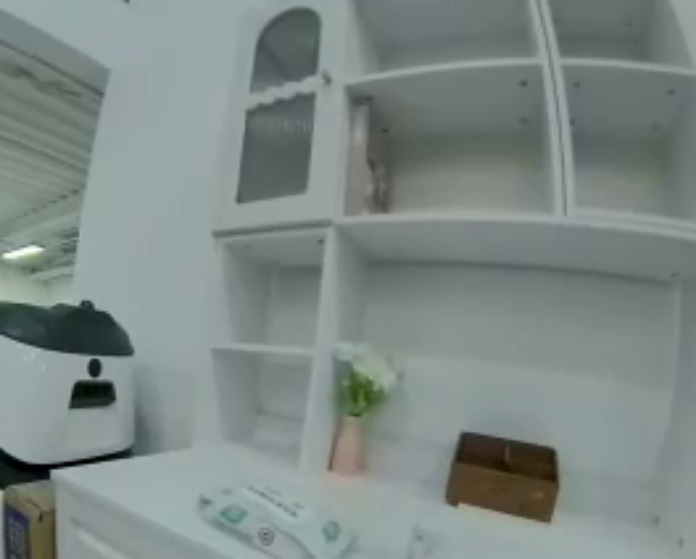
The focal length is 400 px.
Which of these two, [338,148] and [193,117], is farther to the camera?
[193,117]

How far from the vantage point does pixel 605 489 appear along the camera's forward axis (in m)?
0.706

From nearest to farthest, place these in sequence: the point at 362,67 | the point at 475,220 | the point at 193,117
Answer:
the point at 475,220 < the point at 362,67 < the point at 193,117

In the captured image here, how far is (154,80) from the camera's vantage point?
5.081 feet

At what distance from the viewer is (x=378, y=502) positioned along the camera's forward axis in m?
0.618

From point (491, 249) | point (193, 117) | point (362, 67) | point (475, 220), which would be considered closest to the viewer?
point (475, 220)

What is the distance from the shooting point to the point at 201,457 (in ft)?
2.323

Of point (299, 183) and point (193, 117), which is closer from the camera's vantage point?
point (299, 183)

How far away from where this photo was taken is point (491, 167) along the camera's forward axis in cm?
97.6

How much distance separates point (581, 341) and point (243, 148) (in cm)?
83.6

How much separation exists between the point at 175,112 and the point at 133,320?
0.793 m

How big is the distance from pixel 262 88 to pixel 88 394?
880 millimetres

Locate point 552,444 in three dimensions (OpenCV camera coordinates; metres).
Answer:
(0.442, 0.311, 0.770)

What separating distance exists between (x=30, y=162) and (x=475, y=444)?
366.3cm

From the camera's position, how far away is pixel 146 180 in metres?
1.403

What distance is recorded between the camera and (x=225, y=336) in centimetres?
89.5

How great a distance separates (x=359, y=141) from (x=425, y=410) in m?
0.594

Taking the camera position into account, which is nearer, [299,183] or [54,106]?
[299,183]

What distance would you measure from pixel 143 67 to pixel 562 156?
1.672 m

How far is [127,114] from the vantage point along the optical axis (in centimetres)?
157.0

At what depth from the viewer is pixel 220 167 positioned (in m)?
0.939

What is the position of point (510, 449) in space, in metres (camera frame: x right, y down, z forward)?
(0.325, 0.304, 0.717)

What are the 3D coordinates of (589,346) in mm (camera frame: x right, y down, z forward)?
(507, 110, 809)
